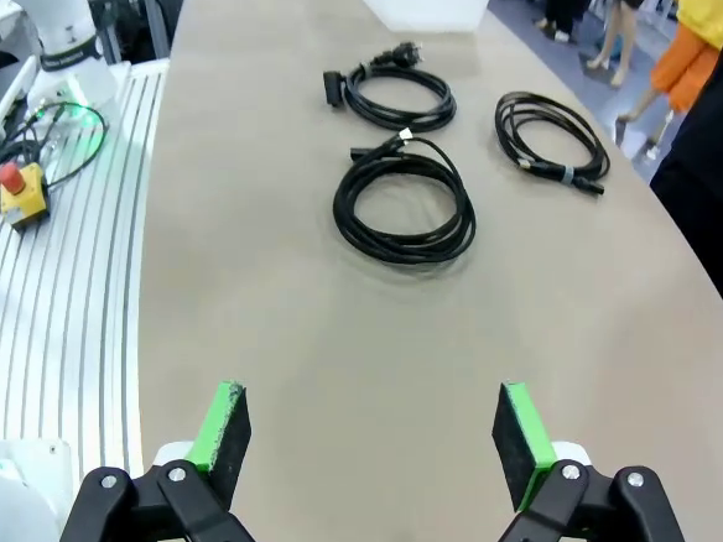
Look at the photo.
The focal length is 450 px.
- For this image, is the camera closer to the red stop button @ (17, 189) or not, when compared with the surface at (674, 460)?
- No.
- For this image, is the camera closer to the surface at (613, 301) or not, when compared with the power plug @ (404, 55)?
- Yes.
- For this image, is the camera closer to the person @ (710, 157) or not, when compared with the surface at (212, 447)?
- No.
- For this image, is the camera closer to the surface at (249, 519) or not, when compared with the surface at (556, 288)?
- Yes.
